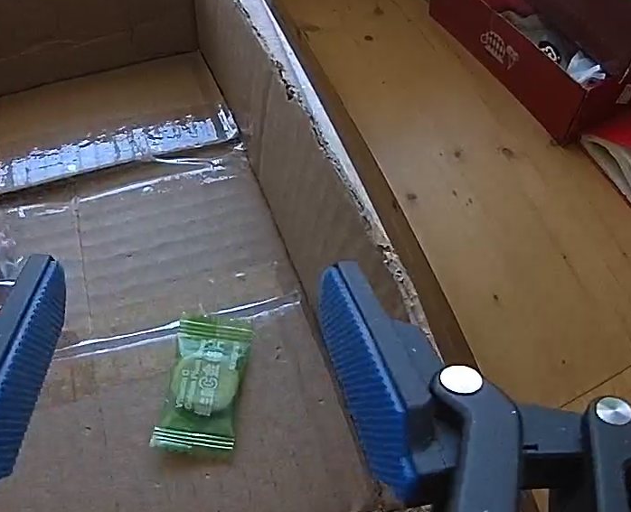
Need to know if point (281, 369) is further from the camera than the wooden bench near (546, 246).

no

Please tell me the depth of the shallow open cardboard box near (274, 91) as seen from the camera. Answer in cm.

Roughly 18.7 cm from the viewpoint.

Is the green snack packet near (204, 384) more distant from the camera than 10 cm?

yes

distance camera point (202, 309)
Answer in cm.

Its depth is about 19.5 cm.

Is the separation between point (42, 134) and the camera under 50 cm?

yes

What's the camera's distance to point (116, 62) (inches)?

Approximately 10.5 in.

